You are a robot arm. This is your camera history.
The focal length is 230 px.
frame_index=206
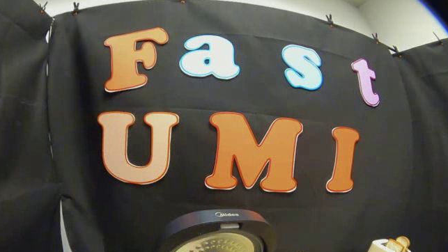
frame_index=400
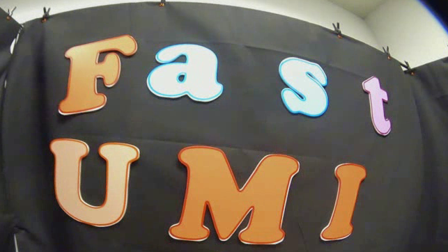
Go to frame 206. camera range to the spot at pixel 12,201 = 42.2 centimeters
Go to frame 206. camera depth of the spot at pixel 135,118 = 79.7 centimeters
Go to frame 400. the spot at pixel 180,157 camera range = 60.7 centimeters
